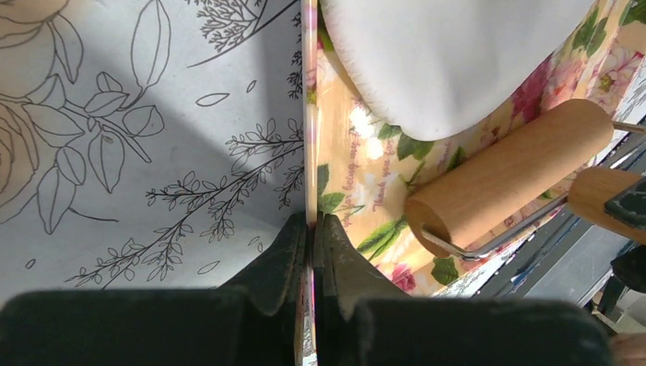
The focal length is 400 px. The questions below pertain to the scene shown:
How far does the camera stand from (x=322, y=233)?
0.117 m

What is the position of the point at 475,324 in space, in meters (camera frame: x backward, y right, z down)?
(-0.032, 0.012, 0.011)

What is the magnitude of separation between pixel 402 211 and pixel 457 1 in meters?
0.093

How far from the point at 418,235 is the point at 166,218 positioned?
0.110m

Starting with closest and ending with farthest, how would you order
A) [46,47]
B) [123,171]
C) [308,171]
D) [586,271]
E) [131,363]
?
[131,363] < [46,47] < [123,171] < [308,171] < [586,271]

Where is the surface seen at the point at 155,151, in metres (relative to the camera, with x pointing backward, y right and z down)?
(-0.103, -0.044, -0.008)

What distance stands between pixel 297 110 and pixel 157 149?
0.042 meters

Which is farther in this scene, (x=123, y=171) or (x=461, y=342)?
(x=123, y=171)

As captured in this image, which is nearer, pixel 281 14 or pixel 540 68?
pixel 281 14

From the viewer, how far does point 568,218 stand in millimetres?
365

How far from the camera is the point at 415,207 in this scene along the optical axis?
0.561ft

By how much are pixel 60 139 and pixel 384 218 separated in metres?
0.126

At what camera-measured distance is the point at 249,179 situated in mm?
126

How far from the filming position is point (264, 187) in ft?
0.432

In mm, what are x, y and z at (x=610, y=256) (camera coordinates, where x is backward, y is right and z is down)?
(-618, 449, 115)

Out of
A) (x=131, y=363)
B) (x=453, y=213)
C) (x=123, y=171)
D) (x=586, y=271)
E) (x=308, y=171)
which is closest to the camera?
(x=131, y=363)

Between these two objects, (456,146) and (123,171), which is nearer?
(123,171)

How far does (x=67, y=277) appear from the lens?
10.9cm

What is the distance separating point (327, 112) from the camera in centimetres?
12.4

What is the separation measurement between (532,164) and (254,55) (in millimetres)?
133

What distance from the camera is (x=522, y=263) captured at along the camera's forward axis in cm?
36.3

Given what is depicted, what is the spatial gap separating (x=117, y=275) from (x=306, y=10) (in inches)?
3.66

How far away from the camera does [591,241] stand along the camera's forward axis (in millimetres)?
466
